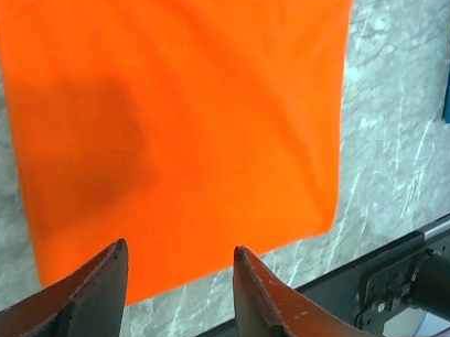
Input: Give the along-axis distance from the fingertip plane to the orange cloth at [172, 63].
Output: 0.122 m
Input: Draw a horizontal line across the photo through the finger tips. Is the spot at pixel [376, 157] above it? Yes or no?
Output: Yes
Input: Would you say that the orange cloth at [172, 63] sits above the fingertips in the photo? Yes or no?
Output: Yes
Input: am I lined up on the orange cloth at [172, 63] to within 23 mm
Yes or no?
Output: Yes
